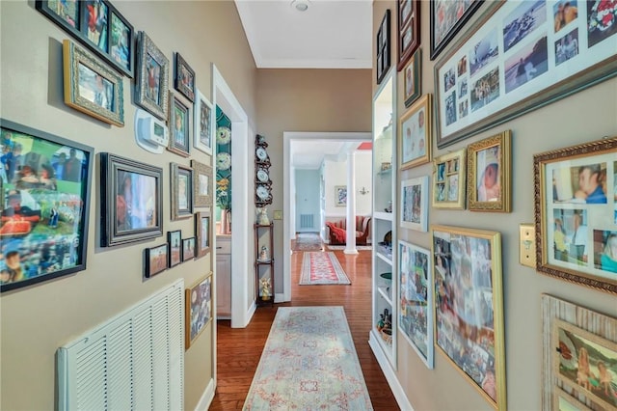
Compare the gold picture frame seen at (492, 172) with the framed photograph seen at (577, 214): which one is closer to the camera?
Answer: The framed photograph is closer.
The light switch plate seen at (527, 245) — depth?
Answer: About 0.902 meters from the camera.
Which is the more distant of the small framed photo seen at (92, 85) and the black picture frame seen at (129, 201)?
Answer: I think the black picture frame.
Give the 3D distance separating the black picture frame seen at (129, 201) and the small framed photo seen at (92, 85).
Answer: About 0.365 meters.
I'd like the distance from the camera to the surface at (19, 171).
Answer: About 0.731 meters from the camera.
